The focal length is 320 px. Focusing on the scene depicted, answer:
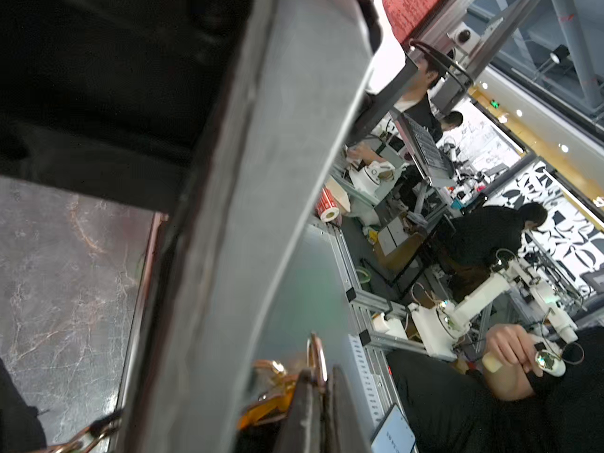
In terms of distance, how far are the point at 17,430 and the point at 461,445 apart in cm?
91.1

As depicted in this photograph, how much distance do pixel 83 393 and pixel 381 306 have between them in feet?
2.30

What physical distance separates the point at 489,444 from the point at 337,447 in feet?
3.36

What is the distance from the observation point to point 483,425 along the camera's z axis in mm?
845

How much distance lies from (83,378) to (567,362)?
1.03m

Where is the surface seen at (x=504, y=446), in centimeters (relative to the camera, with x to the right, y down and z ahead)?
(51.6, 52.0, 81.0)

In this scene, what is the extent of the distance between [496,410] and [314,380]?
3.427 feet

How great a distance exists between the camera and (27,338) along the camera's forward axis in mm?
367

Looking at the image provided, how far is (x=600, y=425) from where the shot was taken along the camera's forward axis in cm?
68.8

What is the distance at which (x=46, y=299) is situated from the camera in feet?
1.31

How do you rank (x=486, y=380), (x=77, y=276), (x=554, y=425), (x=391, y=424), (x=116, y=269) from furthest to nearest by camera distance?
1. (x=486, y=380)
2. (x=554, y=425)
3. (x=391, y=424)
4. (x=116, y=269)
5. (x=77, y=276)

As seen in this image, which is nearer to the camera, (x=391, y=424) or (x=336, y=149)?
(x=336, y=149)

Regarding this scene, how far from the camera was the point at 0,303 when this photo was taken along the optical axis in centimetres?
37.0

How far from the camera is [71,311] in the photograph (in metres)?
0.41

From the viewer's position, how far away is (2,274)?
38.4 cm

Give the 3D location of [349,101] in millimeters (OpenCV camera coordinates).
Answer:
(8, -18, 48)

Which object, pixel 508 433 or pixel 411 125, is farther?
pixel 508 433

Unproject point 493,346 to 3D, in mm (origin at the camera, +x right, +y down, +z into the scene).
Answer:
(514, 297, 838)

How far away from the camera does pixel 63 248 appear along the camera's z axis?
44.4 centimetres

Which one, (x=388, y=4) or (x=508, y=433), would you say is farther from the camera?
(x=508, y=433)

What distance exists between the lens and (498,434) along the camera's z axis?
832 mm

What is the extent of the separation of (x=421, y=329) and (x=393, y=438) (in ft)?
1.20

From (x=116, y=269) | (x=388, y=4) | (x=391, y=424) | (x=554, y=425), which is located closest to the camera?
(x=116, y=269)
